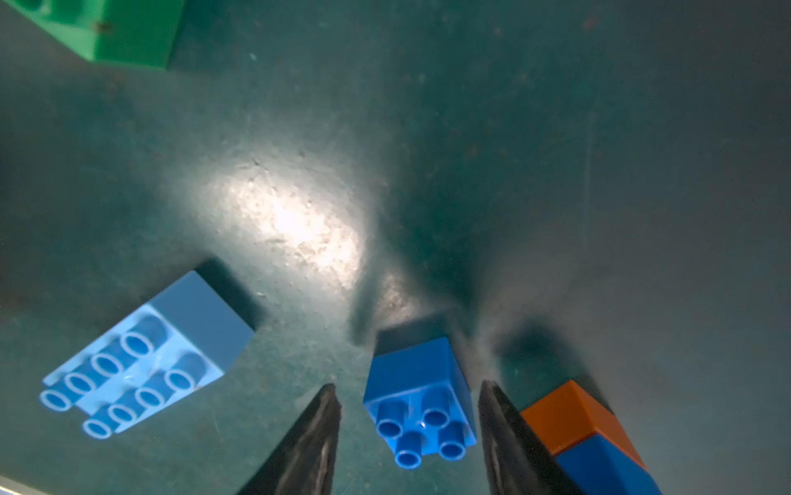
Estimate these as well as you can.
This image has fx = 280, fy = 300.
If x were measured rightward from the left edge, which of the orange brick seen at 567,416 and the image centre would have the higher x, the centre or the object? the object
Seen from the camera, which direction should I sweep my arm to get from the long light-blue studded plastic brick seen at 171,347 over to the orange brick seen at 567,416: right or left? right
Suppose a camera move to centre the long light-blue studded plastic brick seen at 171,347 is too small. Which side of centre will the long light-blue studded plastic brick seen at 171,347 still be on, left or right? left
